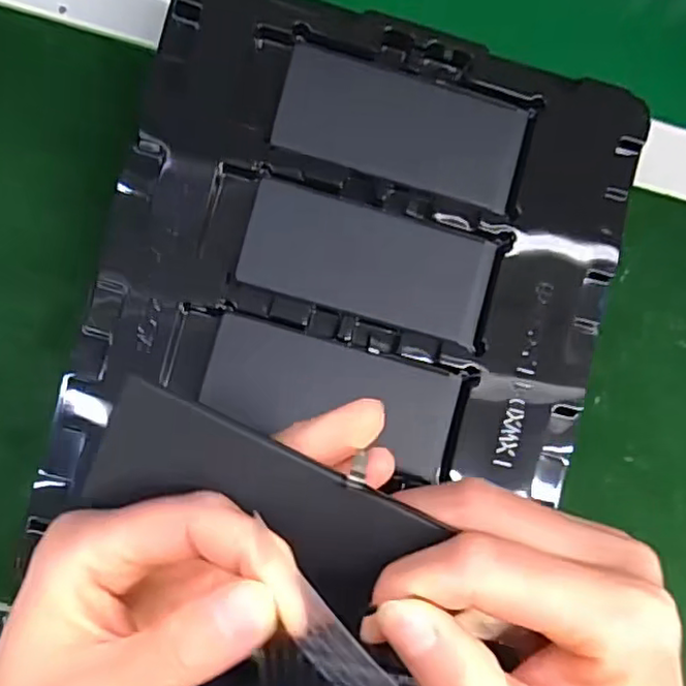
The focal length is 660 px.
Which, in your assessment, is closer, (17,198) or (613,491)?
(17,198)

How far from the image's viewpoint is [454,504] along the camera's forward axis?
0.187 metres

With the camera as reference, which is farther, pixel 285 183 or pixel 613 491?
pixel 613 491

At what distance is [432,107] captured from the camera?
1.022 ft

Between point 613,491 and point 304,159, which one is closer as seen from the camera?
point 304,159

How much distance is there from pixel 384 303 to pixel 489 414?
67 millimetres

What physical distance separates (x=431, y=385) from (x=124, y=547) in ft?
0.532

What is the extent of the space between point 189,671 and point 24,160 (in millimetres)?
284

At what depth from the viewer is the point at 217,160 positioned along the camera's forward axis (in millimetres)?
290

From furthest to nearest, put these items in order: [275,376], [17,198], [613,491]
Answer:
[613,491] → [17,198] → [275,376]

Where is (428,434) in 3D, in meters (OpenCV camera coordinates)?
(0.037, 0.041, 0.292)

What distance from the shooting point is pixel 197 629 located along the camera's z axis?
0.159m

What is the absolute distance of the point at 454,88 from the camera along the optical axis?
1.029 feet

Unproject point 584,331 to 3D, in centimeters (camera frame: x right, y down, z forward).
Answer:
(10.7, -0.4, 30.6)

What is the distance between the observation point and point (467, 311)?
301 mm

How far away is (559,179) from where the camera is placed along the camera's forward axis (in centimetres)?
31.1

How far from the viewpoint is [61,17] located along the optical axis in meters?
0.346

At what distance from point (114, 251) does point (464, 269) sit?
0.152 m

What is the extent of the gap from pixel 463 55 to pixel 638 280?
0.539 ft

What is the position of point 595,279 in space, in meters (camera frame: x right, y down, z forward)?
(0.112, -0.027, 0.307)

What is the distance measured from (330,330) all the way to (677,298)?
0.220 m

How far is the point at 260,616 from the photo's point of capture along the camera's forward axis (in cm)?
15.9

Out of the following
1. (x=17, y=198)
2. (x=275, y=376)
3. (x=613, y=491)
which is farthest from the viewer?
(x=613, y=491)
